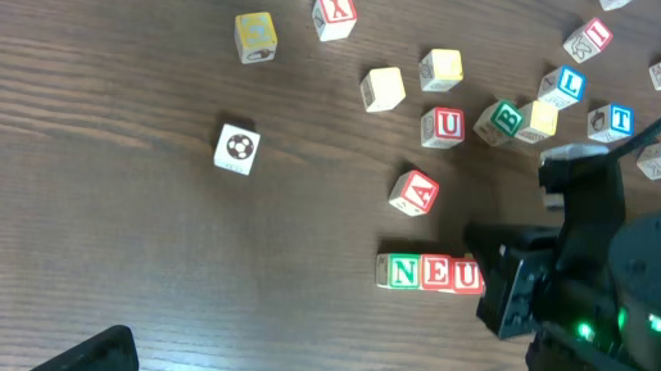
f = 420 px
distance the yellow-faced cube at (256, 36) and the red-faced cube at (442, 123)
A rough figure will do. Roughly 18 centimeters in a straight line.
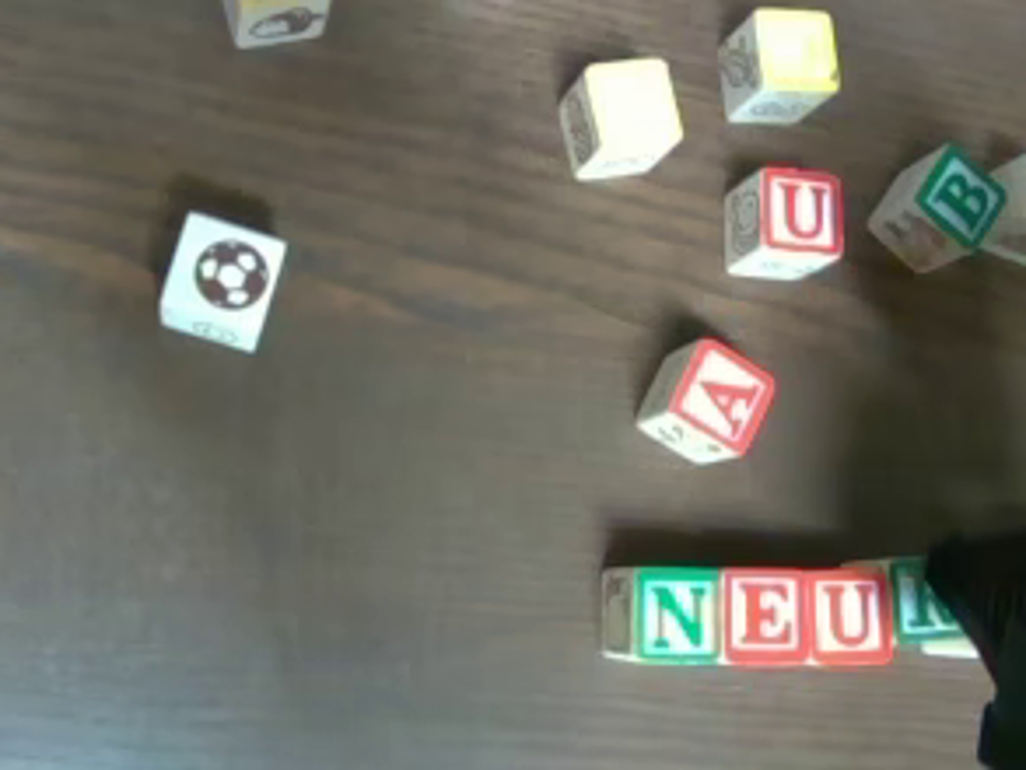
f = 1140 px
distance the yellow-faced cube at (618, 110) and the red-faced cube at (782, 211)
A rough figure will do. Roughly 7 centimeters in a straight line.
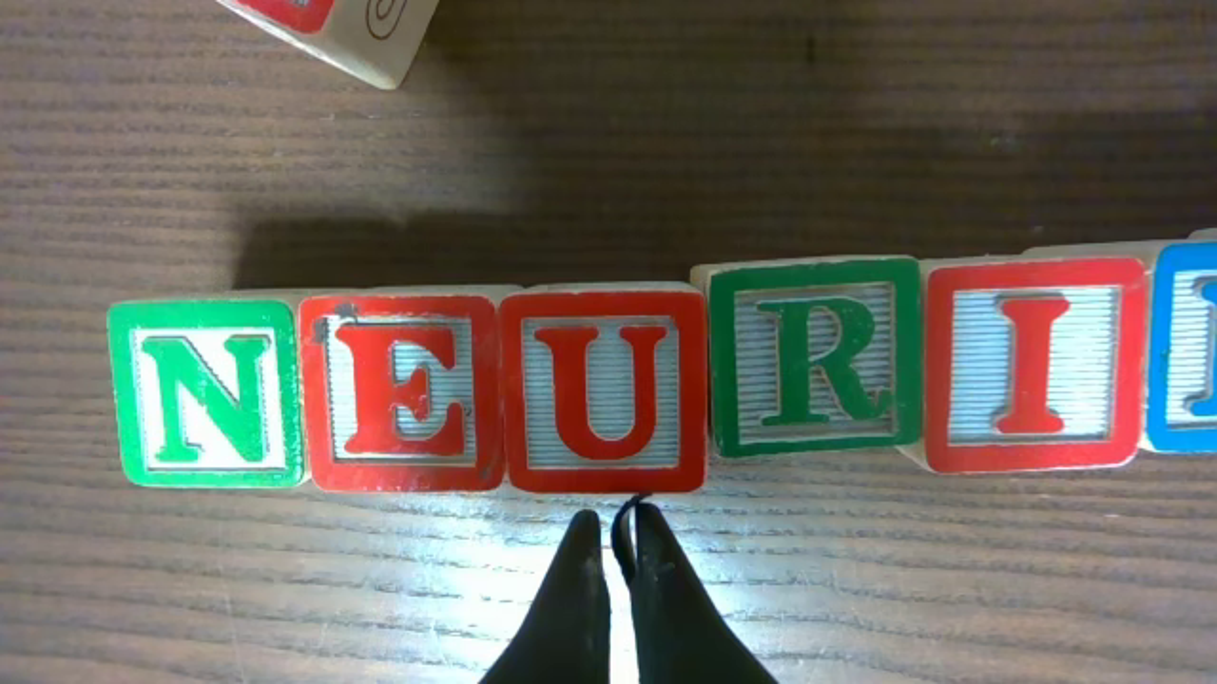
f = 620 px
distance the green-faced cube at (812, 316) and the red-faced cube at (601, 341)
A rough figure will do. Roughly 3 centimeters in a straight line.
